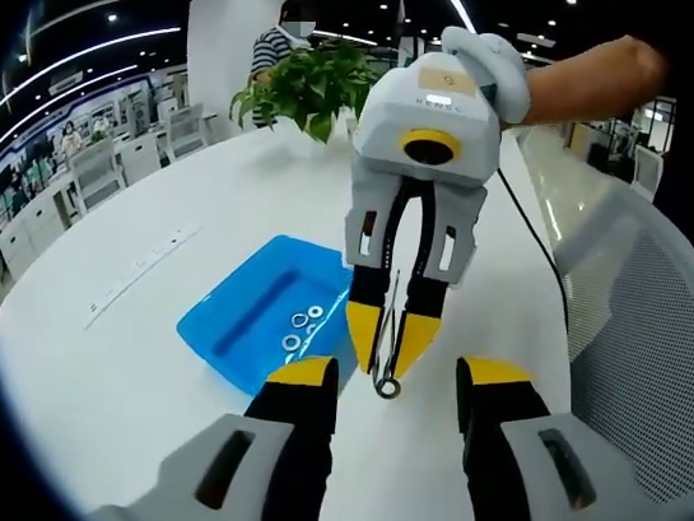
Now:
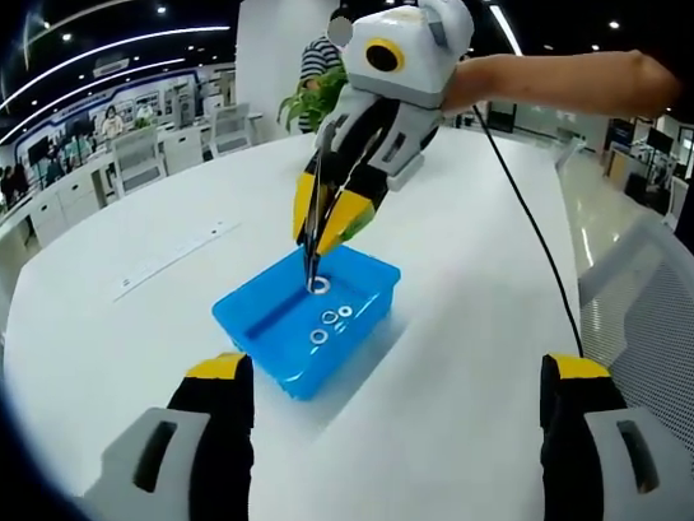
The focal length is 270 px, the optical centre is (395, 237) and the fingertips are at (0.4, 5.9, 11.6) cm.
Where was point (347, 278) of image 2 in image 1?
[313, 275]
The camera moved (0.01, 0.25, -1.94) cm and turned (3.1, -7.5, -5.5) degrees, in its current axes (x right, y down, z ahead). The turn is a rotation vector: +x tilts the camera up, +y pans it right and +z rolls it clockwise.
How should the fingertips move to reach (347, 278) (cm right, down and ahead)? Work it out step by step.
Match in image 1: (313, 275)
Lens distortion: small
Corrected for the turn = (313, 275) rotated by (-3.1, 7.5, 5.5) degrees = (346, 282)
Disparity in y = 282 - 278 = 4 px, too small to triangulate
Depth by eye ≈ 32.4 cm
Right of the camera = (x - centre x) * depth / focal length = (347 - 395) * 32.4 / 270 = -5.8 cm
Down from the camera = (y - centre y) * depth / focal length = (278 - 237) * 32.4 / 270 = 4.9 cm
From the fingertips = (right, down, depth) - fingertips = (-5.8, 4.9, 32.4) - (0.4, 5.9, 11.6) = (-6.2, -1.0, 20.8) cm
Between the fingers? no
